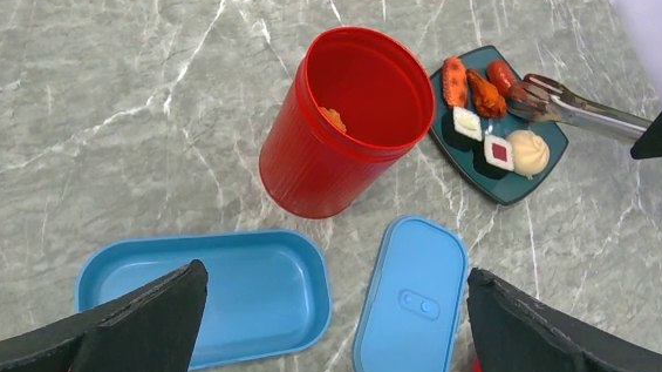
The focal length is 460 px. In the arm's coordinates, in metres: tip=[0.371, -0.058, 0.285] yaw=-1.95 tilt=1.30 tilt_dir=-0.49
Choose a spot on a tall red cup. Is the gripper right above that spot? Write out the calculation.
Tall red cup: at (356, 72)
Where the gripper would land: (227, 357)
Offset right in the picture ≈ 0.070 m
Offset up in the picture ≈ 0.232 m
Picture right, in the arm's axes = (cos(yaw), sin(yaw)) = (cos(-1.95), sin(-1.95)) = (-0.370, -0.929)
Picture up, in the arm's axes = (-sin(yaw), cos(yaw)) = (0.929, -0.370)
Move = offset right × picture right + offset up × picture up = 0.070 × (-0.370, -0.929) + 0.232 × (0.929, -0.370) = (0.190, -0.151) m
Goal = tip + move = (0.371, -0.058) + (0.190, -0.151) = (0.561, -0.209) m
Length of the move = √(0.190² + (-0.151)²) = 0.243 m
Lined up (within 0.02 m)? 0.243 ≥ 0.02, so no
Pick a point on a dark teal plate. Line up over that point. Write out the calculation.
Dark teal plate: at (504, 187)
Where the gripper would land: (227, 357)
Offset right in the picture ≈ 0.294 m
Offset up in the picture ≈ 0.208 m
Picture right, in the arm's axes = (cos(yaw), sin(yaw)) = (cos(-1.95), sin(-1.95)) = (-0.370, -0.929)
Picture up, in the arm's axes = (-sin(yaw), cos(yaw)) = (0.929, -0.370)
Move = offset right × picture right + offset up × picture up = 0.294 × (-0.370, -0.929) + 0.208 × (0.929, -0.370) = (0.084, -0.350) m
Goal = tip + move = (0.371, -0.058) + (0.084, -0.350) = (0.455, -0.408) m
Length of the move = √(0.084² + (-0.350)²) = 0.360 m
Lined up to begin with (within 0.02 m)? 0.360 ≥ 0.02, so no
